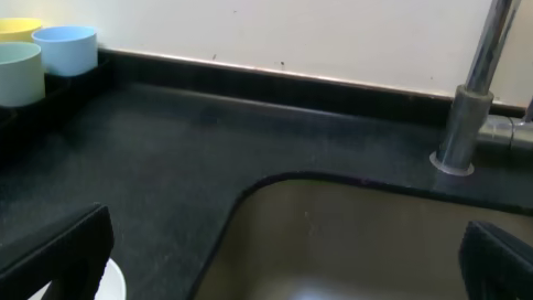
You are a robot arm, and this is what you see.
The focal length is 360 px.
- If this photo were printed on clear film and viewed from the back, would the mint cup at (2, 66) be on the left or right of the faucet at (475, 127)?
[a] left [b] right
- b
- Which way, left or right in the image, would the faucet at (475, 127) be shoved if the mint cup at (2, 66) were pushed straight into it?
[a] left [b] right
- b
